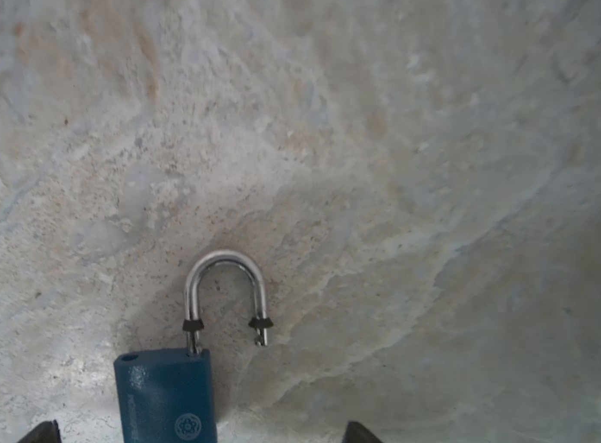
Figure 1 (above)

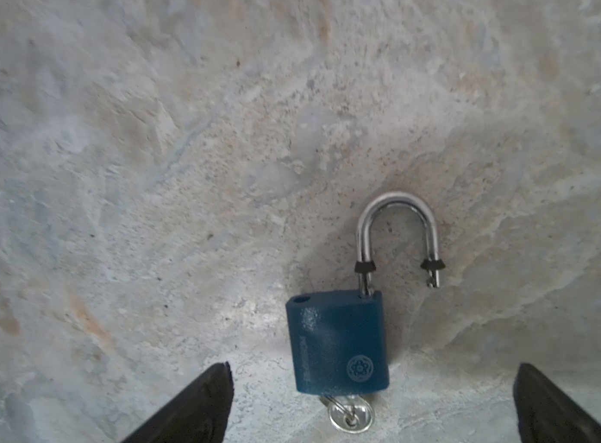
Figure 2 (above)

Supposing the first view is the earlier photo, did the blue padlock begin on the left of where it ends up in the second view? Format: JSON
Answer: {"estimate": "yes"}
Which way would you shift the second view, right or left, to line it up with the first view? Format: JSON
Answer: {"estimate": "left"}
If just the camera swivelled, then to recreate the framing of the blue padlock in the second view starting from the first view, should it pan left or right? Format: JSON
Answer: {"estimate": "left"}
